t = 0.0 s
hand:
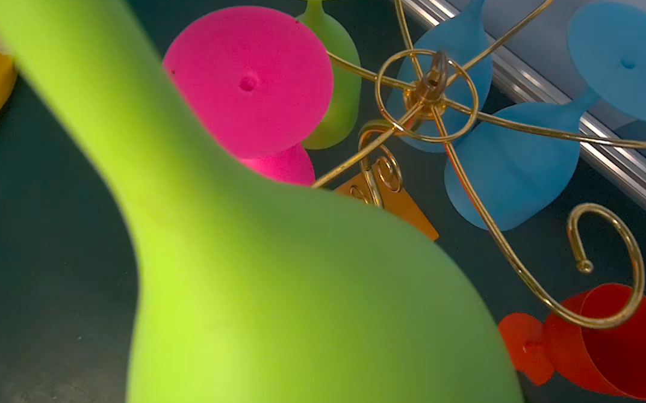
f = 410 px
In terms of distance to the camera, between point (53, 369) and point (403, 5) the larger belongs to point (403, 5).
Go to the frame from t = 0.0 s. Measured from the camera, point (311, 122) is 179 mm away.
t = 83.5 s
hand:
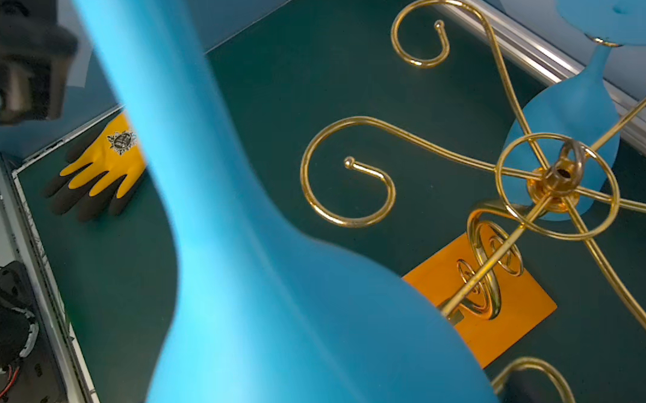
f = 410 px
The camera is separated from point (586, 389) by 443 mm.
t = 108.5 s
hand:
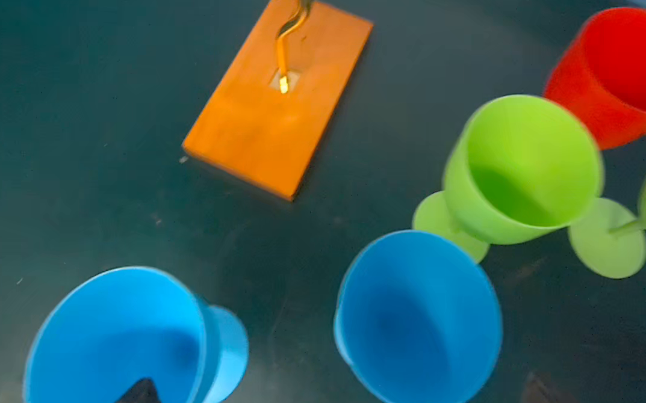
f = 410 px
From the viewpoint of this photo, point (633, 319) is 381 mm away.
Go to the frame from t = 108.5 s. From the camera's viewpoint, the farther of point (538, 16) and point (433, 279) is point (538, 16).
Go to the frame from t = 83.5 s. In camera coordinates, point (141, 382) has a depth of 504 mm.
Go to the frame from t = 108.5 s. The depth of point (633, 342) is 375 mm.
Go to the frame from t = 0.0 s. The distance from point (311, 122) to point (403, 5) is 515 mm.
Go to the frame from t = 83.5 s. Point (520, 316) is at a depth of 467 mm.
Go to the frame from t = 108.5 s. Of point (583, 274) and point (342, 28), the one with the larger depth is point (342, 28).
